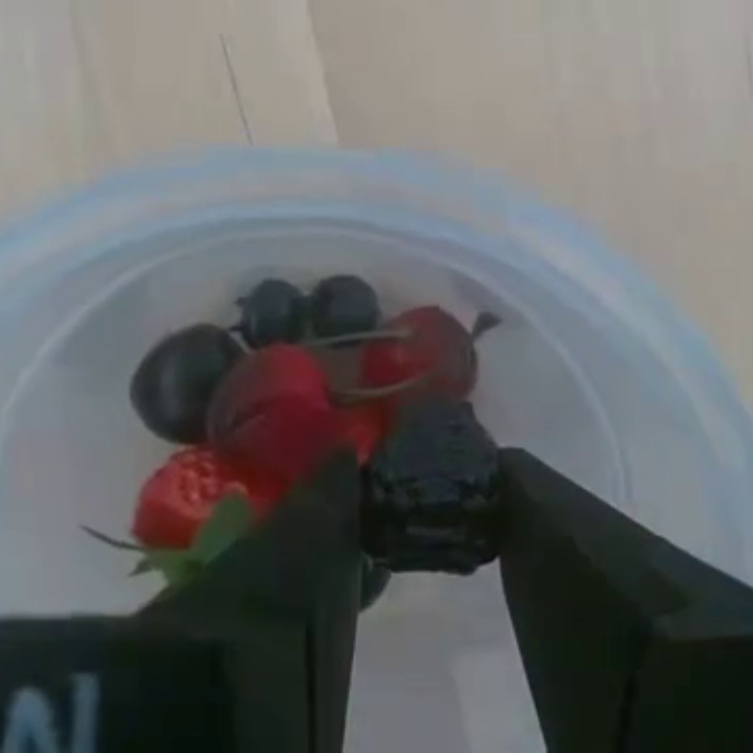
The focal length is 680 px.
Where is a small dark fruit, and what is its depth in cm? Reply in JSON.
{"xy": [341, 304], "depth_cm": 13.7}
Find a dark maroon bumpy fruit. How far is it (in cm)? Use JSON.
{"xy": [429, 477], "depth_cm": 9.5}
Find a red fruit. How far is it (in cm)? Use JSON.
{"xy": [440, 331], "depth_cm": 13.9}
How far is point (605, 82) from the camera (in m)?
0.14
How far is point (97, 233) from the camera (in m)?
0.14
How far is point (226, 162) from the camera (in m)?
0.14
